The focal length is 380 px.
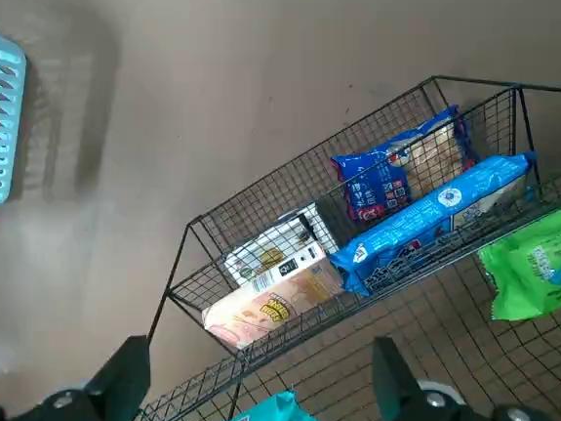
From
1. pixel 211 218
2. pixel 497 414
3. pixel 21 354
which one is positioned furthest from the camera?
pixel 21 354

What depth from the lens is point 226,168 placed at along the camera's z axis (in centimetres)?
59.4

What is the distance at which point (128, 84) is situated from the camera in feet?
1.911

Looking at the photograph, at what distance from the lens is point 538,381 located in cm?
62.5

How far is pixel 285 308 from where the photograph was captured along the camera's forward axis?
0.434m

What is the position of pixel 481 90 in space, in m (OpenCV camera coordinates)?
(0.298, -0.178, 0.551)

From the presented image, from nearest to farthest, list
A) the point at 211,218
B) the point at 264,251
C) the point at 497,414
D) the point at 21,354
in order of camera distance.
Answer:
the point at 497,414 < the point at 264,251 < the point at 211,218 < the point at 21,354

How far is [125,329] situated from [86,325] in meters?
0.069

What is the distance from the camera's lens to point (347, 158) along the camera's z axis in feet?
1.753

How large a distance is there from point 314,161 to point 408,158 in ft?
0.456

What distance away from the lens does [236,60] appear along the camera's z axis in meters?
0.567

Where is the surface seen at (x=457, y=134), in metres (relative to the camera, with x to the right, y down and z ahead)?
(0.245, -0.105, 0.518)

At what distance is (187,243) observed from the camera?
61.5 centimetres

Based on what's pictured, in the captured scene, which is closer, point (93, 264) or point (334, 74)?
point (334, 74)

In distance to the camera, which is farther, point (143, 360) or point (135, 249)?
point (135, 249)

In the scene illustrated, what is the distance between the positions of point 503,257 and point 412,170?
33.2 cm

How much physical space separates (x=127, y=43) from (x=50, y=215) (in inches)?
12.01

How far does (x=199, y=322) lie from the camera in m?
0.423

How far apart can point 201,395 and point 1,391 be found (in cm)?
67.1

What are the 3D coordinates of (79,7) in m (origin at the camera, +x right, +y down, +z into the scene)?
(-0.304, -0.308, 0.568)

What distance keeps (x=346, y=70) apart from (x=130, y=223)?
41.7cm

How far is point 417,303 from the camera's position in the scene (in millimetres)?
610

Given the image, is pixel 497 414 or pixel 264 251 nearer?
pixel 497 414
